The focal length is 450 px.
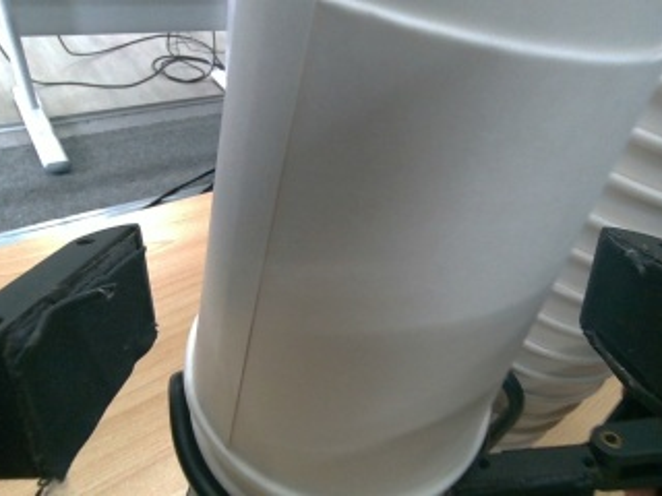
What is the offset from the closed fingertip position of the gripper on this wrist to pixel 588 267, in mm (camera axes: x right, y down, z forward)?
(65, -2, 19)

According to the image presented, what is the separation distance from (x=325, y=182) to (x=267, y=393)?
0.046 metres

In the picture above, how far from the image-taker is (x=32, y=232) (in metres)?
1.145

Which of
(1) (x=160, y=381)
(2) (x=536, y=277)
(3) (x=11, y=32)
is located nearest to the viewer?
(2) (x=536, y=277)

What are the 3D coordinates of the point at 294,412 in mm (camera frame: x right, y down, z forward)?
(-7, 31, 85)

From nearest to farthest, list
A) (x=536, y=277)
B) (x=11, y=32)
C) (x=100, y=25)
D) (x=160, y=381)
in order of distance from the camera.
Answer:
(x=536, y=277) → (x=160, y=381) → (x=11, y=32) → (x=100, y=25)

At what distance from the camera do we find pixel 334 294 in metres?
0.069

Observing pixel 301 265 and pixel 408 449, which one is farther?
pixel 408 449

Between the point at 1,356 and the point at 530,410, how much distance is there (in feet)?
0.600

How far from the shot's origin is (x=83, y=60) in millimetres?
1848

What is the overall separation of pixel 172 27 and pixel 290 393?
6.058ft

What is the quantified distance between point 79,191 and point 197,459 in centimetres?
136.8

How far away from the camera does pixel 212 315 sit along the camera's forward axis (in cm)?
9.2

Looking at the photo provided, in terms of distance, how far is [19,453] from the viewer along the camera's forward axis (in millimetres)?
62

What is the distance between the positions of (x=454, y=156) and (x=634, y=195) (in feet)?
0.297

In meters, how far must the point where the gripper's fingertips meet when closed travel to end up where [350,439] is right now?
0.041

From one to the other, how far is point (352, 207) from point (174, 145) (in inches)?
63.48

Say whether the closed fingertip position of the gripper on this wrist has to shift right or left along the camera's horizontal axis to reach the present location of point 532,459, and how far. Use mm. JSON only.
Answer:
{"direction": "right", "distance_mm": 44}

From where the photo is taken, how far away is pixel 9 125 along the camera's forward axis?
1.431 m

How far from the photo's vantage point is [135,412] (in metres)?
0.255

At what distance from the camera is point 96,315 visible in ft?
0.236

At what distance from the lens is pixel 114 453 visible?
23.8 centimetres

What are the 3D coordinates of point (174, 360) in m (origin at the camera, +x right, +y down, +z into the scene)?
(-0.098, 0.071, 0.284)

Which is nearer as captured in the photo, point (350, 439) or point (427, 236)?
point (427, 236)

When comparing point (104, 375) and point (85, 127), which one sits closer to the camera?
point (104, 375)

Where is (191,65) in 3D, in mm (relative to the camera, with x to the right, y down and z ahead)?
(-624, -821, 2016)

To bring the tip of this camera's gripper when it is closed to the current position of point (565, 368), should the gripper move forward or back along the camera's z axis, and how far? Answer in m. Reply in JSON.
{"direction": "forward", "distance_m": 0.049}
